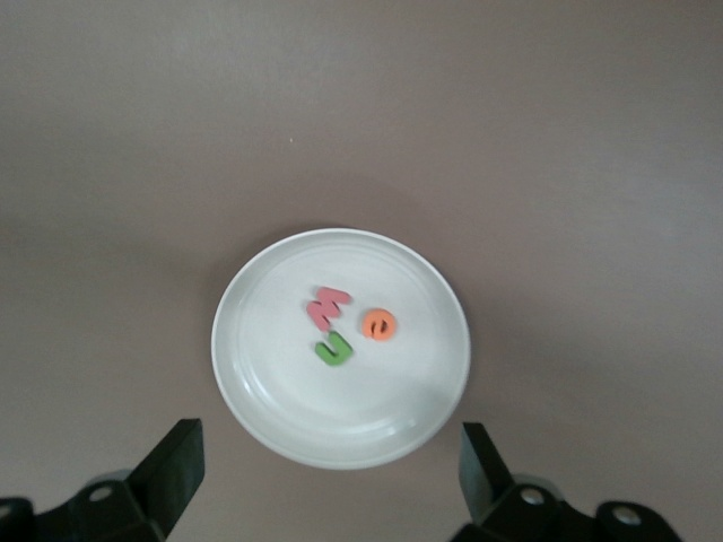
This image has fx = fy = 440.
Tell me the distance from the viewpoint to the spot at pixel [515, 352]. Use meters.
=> The camera is 0.360 meters from the spot at pixel [515, 352].
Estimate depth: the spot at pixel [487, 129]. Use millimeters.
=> 322 millimeters.
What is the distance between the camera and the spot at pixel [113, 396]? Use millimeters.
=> I'd estimate 383 millimeters.
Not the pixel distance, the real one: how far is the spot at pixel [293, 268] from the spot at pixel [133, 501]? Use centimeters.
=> It comes to 24.3 centimeters.
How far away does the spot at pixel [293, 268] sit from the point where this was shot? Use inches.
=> The depth is 13.5 inches.
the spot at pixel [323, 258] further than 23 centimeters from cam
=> yes
